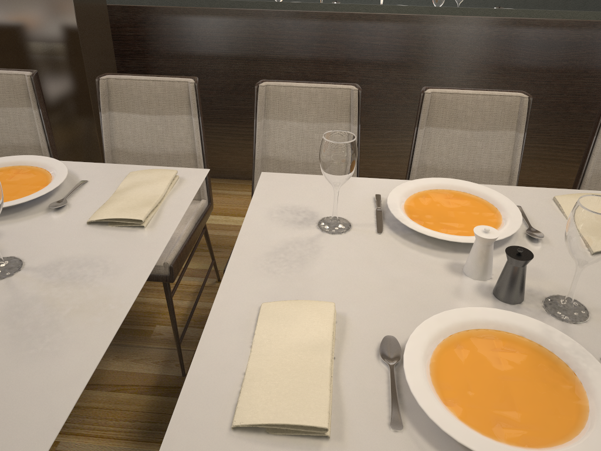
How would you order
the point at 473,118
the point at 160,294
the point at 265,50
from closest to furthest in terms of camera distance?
the point at 473,118, the point at 160,294, the point at 265,50

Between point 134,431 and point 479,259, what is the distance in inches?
47.2

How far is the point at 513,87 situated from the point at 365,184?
1691 mm

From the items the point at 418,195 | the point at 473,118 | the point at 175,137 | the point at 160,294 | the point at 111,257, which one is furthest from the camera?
the point at 160,294

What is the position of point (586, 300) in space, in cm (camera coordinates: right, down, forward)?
(56, 19, 102)

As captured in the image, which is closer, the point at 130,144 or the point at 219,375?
the point at 219,375

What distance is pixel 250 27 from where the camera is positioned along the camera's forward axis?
2.71 metres

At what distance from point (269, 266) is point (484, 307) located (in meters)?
0.43

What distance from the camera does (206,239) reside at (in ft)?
6.86

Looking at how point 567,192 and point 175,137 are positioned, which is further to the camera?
point 175,137

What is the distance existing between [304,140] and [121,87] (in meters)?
0.67

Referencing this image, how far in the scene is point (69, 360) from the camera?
2.83ft

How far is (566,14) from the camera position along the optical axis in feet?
8.79

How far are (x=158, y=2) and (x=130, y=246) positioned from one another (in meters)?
2.10

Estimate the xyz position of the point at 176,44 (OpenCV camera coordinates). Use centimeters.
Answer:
(-66, -85, 279)

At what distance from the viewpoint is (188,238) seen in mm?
1728

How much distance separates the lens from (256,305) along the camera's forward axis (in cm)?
99

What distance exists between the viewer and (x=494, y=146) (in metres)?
1.79

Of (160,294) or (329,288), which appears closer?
(329,288)

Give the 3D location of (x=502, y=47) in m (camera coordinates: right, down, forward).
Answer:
(1.03, -0.79, 2.65)

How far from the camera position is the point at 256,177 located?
1904 millimetres

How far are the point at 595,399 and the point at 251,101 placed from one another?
7.90 feet

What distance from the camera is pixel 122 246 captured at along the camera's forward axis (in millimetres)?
1160
